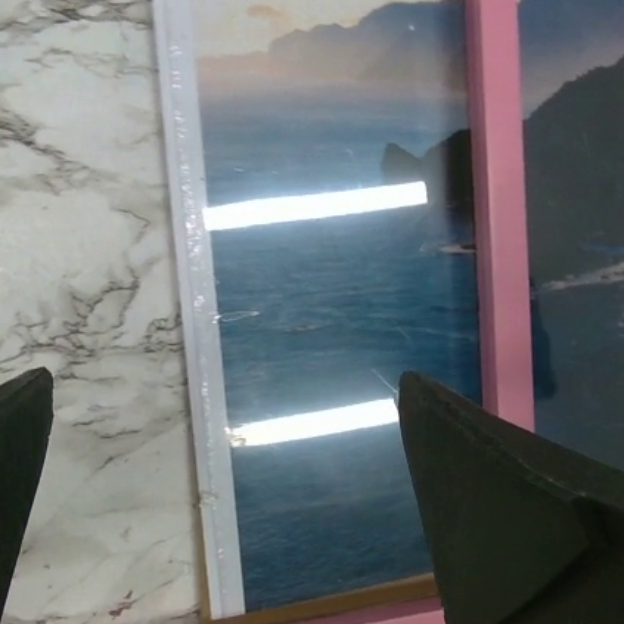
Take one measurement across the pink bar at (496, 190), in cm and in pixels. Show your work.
Real span ≈ 2.5 cm
Edges: (475, 191), (524, 189)
Span in the image = sqrt((524 - 475)^2 + (191 - 189)^2) = 49 px
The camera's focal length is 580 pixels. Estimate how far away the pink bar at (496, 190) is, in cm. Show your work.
Distance = focal length * real span / span in the image = 580 * 2.5 / 49 = 29.6 cm
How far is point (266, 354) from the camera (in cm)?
27.6
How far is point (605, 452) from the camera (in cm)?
32.4
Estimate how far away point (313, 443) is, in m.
0.282
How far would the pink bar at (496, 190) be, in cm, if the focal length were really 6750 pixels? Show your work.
Distance = focal length * real span / span in the image = 6750 * 2.5 / 49 = 344.4 cm
